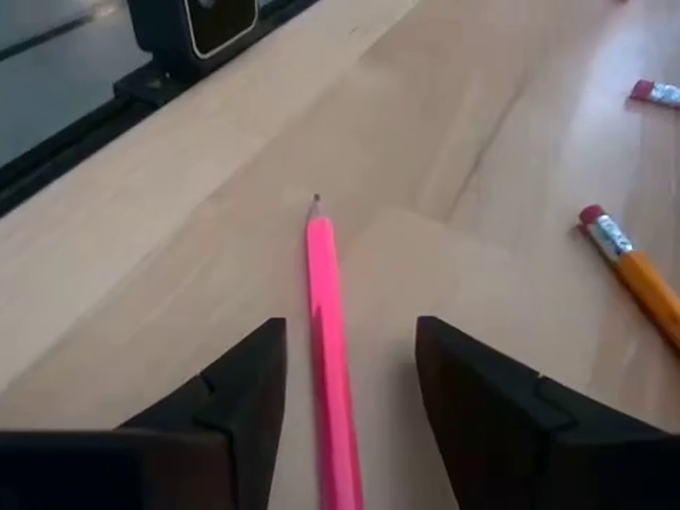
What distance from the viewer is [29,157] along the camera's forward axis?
0.467 ft

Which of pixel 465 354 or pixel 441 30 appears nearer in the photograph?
pixel 465 354

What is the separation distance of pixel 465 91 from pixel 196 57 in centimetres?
11.1

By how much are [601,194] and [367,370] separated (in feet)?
0.36

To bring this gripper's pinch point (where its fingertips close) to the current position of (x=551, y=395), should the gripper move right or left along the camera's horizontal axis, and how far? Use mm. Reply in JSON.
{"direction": "right", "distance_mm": 29}

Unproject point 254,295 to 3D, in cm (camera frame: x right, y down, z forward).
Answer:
(-2.3, 1.1, 12.0)

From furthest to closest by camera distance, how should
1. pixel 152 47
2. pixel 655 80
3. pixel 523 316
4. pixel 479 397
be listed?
pixel 655 80, pixel 152 47, pixel 523 316, pixel 479 397

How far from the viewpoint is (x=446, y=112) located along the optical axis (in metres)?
0.19

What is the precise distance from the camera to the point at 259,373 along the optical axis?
0.07m

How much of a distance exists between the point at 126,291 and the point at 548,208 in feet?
0.44

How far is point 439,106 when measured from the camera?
0.19 m

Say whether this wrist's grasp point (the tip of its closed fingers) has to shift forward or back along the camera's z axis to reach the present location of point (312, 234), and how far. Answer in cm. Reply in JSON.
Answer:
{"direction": "forward", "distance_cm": 2.3}

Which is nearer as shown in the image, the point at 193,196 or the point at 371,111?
the point at 193,196

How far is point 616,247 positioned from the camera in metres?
0.14

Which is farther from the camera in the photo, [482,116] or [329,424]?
[482,116]

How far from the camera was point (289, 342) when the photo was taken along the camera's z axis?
0.369ft

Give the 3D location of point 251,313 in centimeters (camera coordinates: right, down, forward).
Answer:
(-2.3, 1.5, 11.6)

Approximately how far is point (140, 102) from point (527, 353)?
0.15 meters

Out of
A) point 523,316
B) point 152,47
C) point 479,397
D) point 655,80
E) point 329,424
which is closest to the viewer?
point 479,397

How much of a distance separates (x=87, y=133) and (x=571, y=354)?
0.17 m

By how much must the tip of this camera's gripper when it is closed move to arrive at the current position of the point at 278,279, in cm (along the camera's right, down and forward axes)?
(-1.9, -1.3, 1.4)

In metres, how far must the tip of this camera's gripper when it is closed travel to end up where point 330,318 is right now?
0.008

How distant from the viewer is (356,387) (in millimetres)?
107

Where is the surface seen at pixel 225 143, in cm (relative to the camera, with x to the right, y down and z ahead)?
(-4.0, -3.9, 15.8)

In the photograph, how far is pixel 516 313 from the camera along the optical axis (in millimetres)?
127

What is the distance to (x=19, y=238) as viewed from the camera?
0.12 metres
